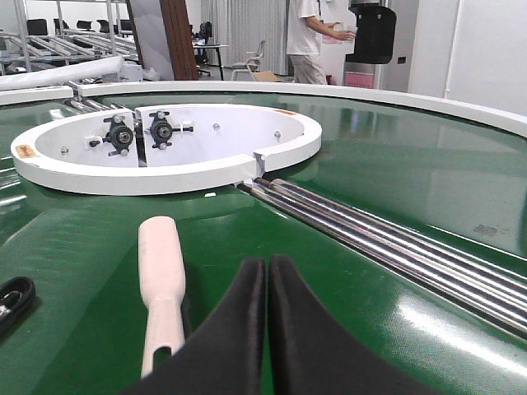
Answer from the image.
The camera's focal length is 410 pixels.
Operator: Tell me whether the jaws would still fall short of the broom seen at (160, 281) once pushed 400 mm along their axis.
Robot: no
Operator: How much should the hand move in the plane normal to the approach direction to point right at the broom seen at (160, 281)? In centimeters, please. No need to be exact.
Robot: left: 8 cm, then down: 12 cm
